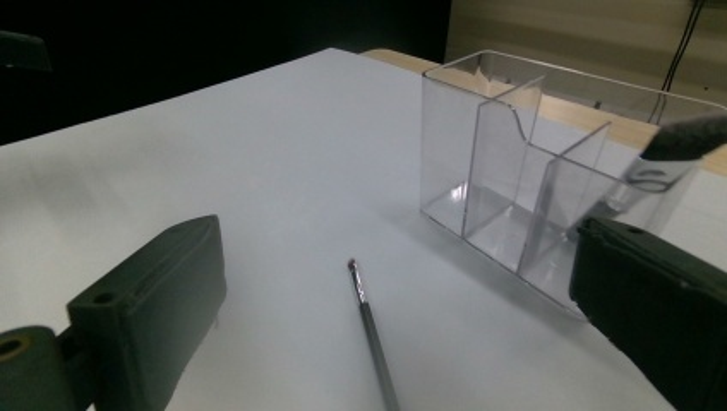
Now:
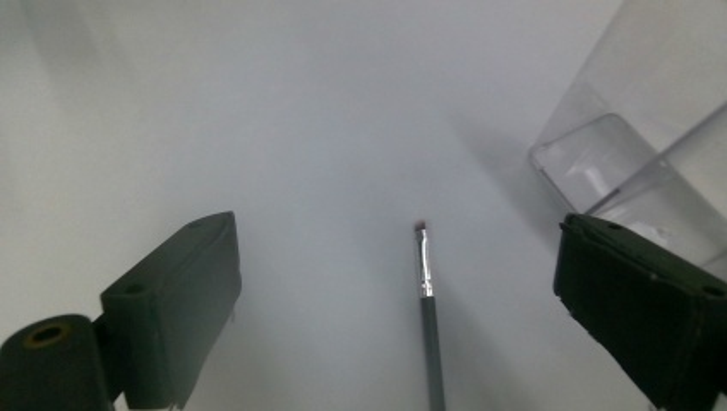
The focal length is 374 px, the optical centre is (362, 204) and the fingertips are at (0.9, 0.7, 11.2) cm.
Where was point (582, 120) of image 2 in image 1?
[447, 186]
